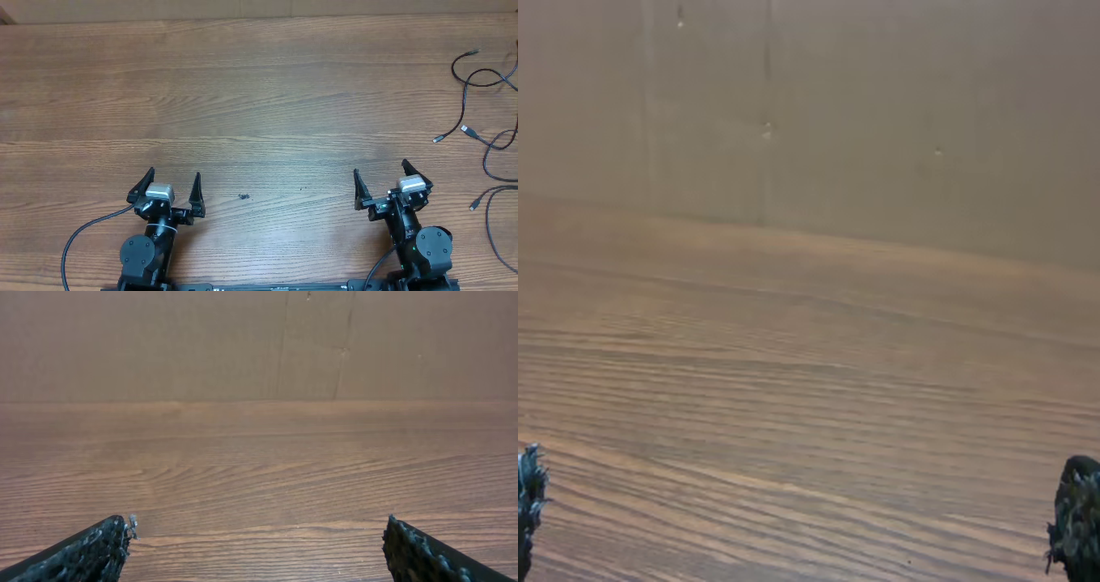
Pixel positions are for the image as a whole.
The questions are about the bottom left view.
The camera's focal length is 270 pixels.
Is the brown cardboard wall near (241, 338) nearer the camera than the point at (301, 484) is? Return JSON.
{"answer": false}
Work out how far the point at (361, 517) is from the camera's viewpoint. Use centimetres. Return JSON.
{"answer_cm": 32.6}
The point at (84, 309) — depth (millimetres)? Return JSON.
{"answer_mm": 499}
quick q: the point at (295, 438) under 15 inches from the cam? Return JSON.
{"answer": false}
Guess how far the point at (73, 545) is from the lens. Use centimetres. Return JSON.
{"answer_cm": 6.9}
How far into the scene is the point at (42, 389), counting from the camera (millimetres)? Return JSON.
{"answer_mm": 556}
